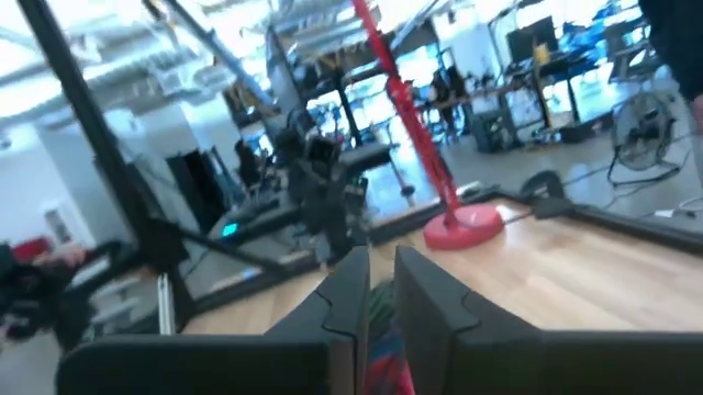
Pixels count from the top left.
* **the spot at 588,157 to the spot at 66,293 depth separation:** 2.9 m
* **the spot at 598,71 to the spot at 112,181 depth separation:** 3.7 m
* **the spot at 189,189 to the spot at 294,223 depth separation:** 2.9 m
* **the spot at 545,60 range from camera:** 4.4 m
